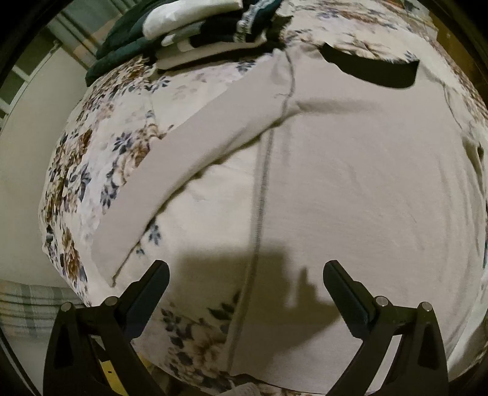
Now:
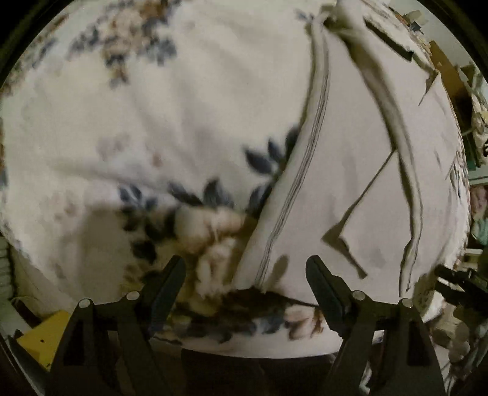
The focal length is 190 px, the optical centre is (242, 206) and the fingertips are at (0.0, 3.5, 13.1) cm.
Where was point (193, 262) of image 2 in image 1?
[202, 351]
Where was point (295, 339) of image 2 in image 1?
out of view
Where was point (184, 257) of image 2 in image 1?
[198, 348]
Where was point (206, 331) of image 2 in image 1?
[211, 385]
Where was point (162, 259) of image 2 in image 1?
[186, 347]
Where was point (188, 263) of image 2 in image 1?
[200, 351]
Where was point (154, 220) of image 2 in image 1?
[180, 328]
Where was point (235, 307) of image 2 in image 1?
[226, 377]
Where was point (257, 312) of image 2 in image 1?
[237, 382]
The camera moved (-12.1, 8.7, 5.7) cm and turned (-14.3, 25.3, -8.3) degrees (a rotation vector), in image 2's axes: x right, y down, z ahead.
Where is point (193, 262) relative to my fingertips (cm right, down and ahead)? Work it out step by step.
In image 1: (202, 351)
Lens distortion: too large to triangulate
Depth by eye ~ 11.5 cm
Right of the camera ~ -3.1 cm
Down from the camera ~ 3.6 cm
From the fingertips = (right, down, depth) - fingertips = (-3.1, 3.6, 11.5) - (0.0, 3.5, 13.1) = (-3.1, 0.1, -1.6) cm
Between the fingers? maybe
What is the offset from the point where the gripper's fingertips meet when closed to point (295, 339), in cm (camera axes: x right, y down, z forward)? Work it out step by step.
In image 1: out of view, so can't triangulate
Depth by eye ~ 12.6 cm
Right of the camera ~ 4.5 cm
Down from the camera ~ 11.3 cm
From the fingertips = (right, down, depth) - fingertips = (4.5, 11.3, 12.6) - (0.0, 3.5, 13.1) = (4.5, 7.8, -0.5) cm
Between the fingers? no
